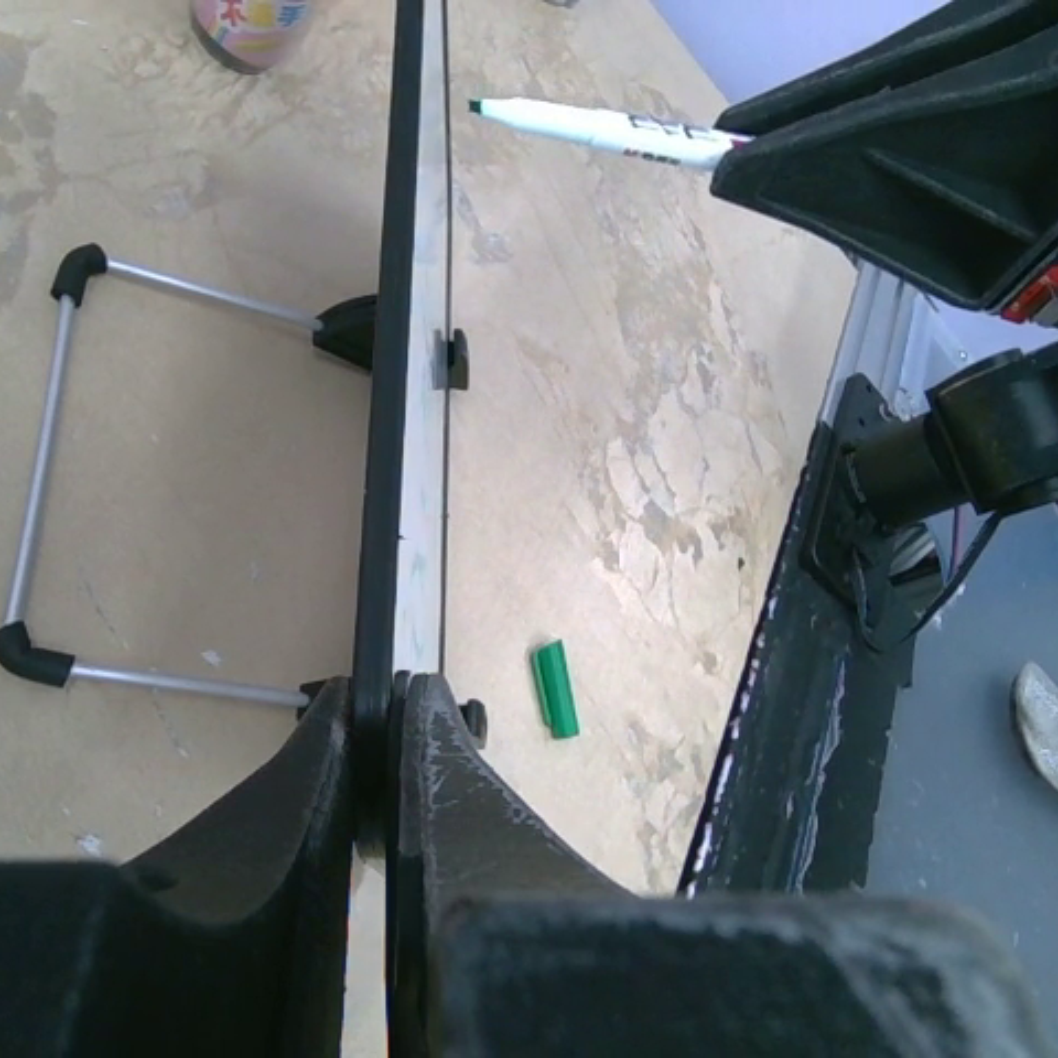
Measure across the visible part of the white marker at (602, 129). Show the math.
True span ~ 6.7 cm
Edge pixels: (470, 105), (725, 153)
Span in pixels = sqrt((725 - 470)**2 + (153 - 105)**2) = 259 px
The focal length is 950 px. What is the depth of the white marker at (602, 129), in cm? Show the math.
Depth = focal length * true span / span in pixels = 950 * 6.7 / 259 = 24.6 cm
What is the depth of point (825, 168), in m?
0.24
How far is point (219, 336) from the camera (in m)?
0.37
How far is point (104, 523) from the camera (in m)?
0.32
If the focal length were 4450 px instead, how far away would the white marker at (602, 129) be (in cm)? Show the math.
Depth = focal length * true span / span in pixels = 4450 * 6.7 / 259 = 115.1 cm
